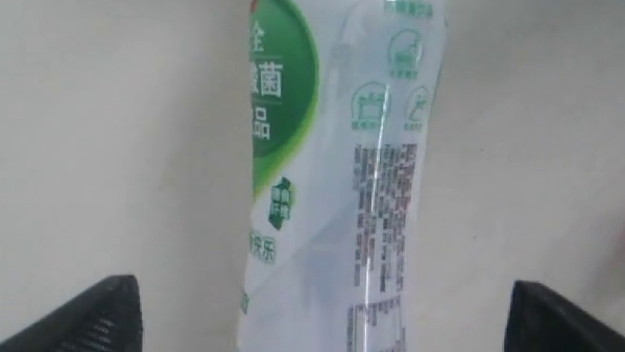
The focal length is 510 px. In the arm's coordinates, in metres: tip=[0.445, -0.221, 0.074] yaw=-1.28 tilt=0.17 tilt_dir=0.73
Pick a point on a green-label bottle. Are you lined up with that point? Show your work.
Green-label bottle: pixel (336, 192)
Going straight down, the gripper lands at: (338, 266)
Offset right in the image ~ -0.001 m
Offset up in the image ~ 0.021 m
Image right, in the arm's axes = (cos(yaw), sin(yaw)) = (cos(-1.28), sin(-1.28)) = (0.287, -0.958)
Image up, in the arm's axes = (-sin(yaw), cos(yaw)) = (0.958, 0.287)
Move = offset right * image right + offset up * image up = -0.001 * (0.287, -0.958) + 0.021 * (0.958, 0.287) = (0.020, 0.007) m
New position = tip + move = (0.445, -0.221) + (0.020, 0.007) = (0.465, -0.214) m
Length of the move = sqrt(0.020**2 + 0.007**2) = 0.021 m
Lined up (within 0.02 m)? 0.021 >= 0.02, so no
